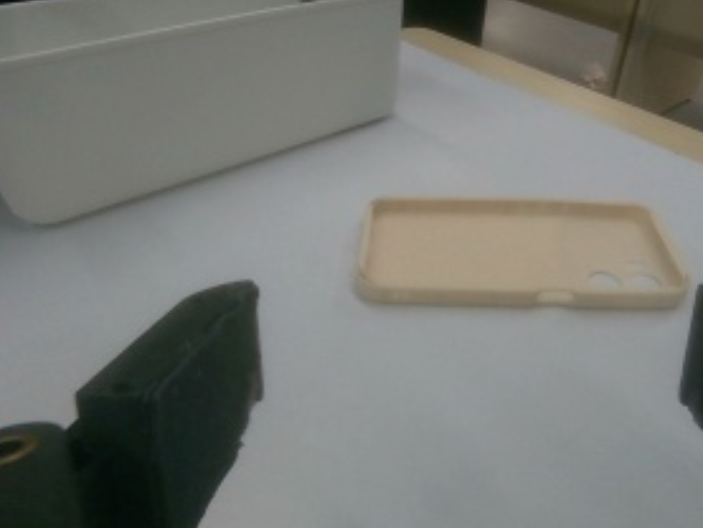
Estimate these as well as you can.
pixel (153, 277) distance from pixel (488, 87) (millimetres)	321
pixel (617, 62) to pixel (310, 196) straight line (millimetres)	1674
depth to pixel (430, 191) (millimetres)	347
pixel (488, 87) depth from viewpoint (millimetres)	468
closer to viewer pixel (153, 277) vs pixel (310, 196)	pixel (153, 277)
pixel (590, 402) camera range (millimetres)	218
camera depth of pixel (617, 62) (millimetres)	1653
estimated depth of pixel (369, 458) (millimetres)	208
